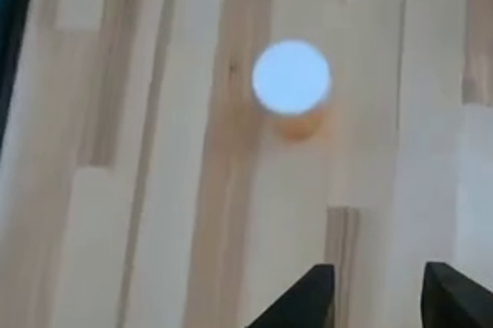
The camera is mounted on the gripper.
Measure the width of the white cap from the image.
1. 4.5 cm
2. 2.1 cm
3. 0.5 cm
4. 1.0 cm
1
